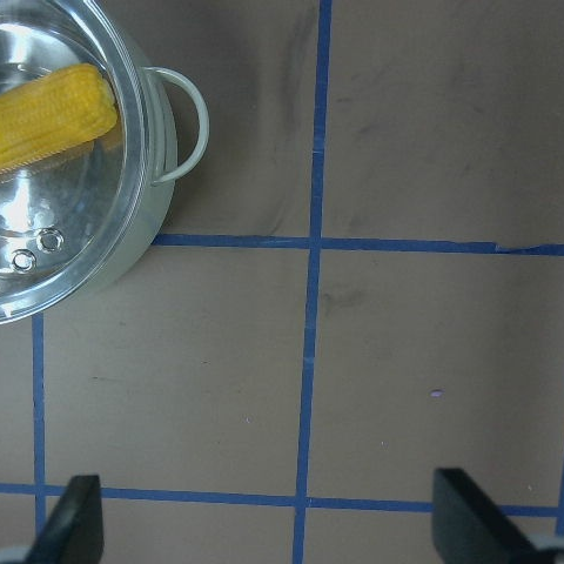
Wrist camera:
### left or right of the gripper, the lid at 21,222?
left

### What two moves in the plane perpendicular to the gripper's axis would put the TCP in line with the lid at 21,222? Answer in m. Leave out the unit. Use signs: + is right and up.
(-0.170, 0.080)

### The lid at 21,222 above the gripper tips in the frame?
yes

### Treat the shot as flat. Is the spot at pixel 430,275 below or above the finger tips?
above

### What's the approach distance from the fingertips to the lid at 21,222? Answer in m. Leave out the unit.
0.273

